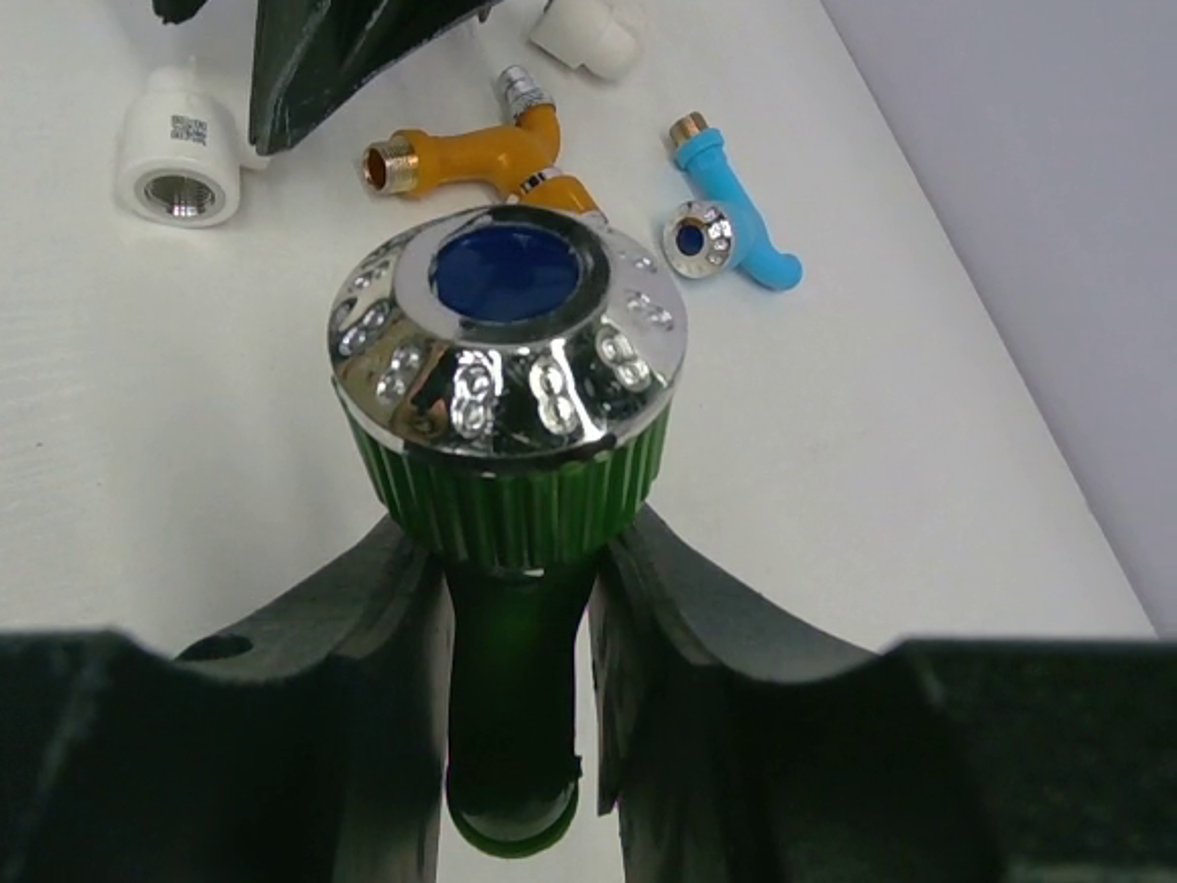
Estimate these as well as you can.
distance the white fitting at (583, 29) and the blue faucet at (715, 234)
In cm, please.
Around 12.5 cm, point to point.
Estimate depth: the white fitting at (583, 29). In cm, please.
The camera is 39.8 cm from the white fitting at (583, 29).
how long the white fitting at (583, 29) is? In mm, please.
That's around 54 mm.
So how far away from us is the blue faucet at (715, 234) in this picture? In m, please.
0.381 m or so.
